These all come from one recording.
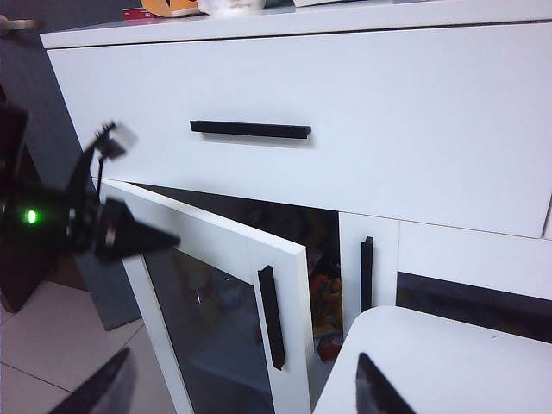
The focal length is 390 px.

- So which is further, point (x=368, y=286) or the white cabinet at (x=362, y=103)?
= point (x=368, y=286)
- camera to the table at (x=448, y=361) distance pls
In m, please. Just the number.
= 0.391
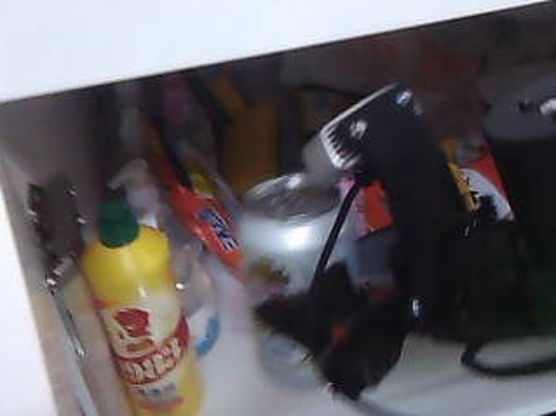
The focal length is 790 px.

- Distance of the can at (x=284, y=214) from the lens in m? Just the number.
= 0.409
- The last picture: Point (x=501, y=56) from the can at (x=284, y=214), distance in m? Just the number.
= 0.644
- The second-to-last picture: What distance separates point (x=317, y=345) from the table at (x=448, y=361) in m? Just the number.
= 0.396
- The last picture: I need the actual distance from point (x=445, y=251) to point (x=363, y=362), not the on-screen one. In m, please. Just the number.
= 0.064
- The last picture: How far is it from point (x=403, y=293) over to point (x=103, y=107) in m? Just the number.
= 0.537
